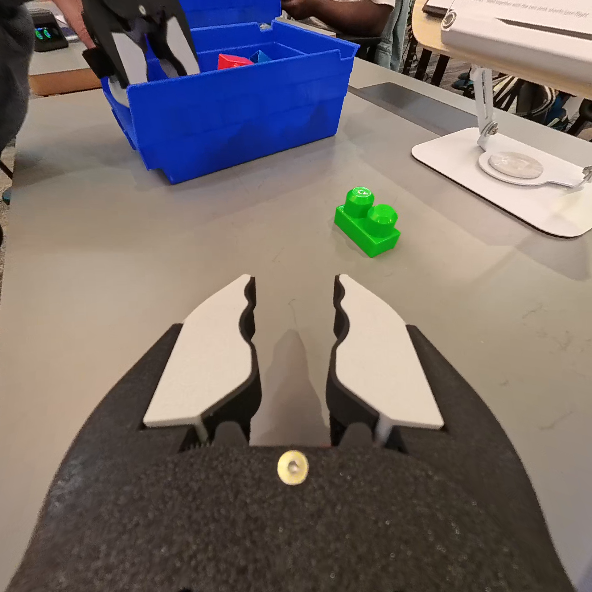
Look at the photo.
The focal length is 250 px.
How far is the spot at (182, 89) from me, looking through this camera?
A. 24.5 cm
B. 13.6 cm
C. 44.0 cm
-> A
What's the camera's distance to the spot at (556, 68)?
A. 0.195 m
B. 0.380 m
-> A
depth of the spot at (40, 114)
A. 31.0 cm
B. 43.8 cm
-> B
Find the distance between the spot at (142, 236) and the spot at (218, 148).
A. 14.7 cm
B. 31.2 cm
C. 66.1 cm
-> A
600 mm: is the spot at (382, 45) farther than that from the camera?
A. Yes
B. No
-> A
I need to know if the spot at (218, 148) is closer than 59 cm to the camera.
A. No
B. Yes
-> B
